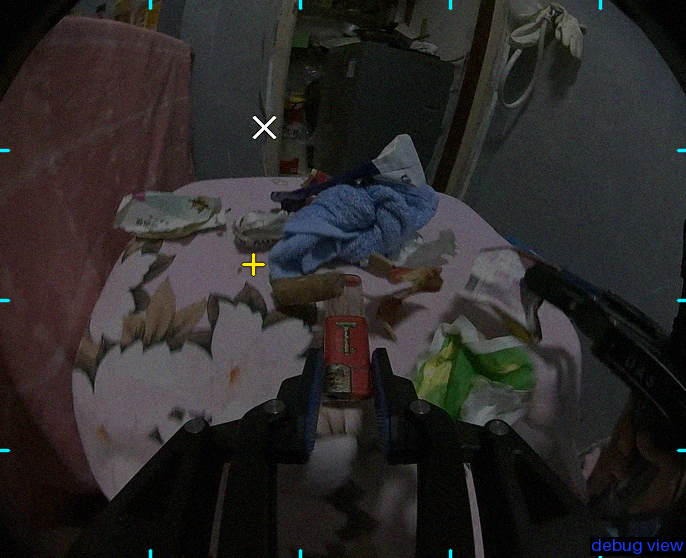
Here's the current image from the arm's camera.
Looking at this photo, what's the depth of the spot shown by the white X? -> 60.0 cm
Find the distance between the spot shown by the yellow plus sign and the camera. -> 20.0 cm
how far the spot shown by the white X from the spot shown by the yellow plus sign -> 60.1 cm
